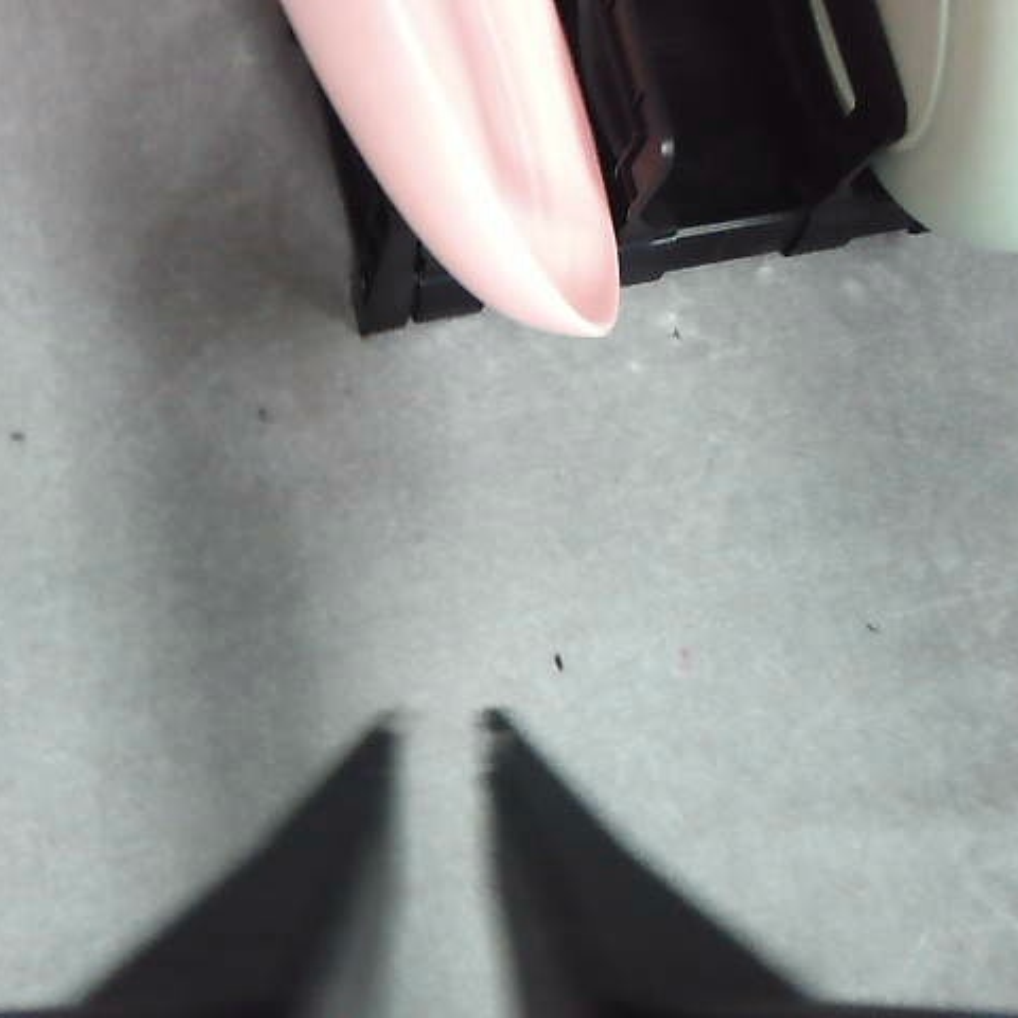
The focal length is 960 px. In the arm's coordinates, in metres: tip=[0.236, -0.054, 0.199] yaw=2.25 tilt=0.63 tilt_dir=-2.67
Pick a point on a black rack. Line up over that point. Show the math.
Black rack: pixel (736, 149)
Where the gripper would land: (363, 756)
Error right in the picture ≈ 0.128 m
Error up in the picture ≈ 0.209 m
Picture right, in the arm's axes = (cos(yaw), sin(yaw)) = (cos(2.25), sin(2.25)) = (-0.628, 0.778)
Picture up, in the arm's axes = (-sin(yaw), cos(yaw)) = (-0.778, -0.628)
Move = error right × picture right + error up × picture up = 0.128 × (-0.628, 0.778) + 0.209 × (-0.778, -0.628) = (-0.243, -0.032) m
New position = tip + move = (0.236, -0.054) + (-0.243, -0.032) = (-0.007, -0.086) m
Length of the move = √((-0.243)² + (-0.032)²) = 0.245 m
Lined up before moving (within 0.02 m)? 0.245 ≥ 0.02, so no
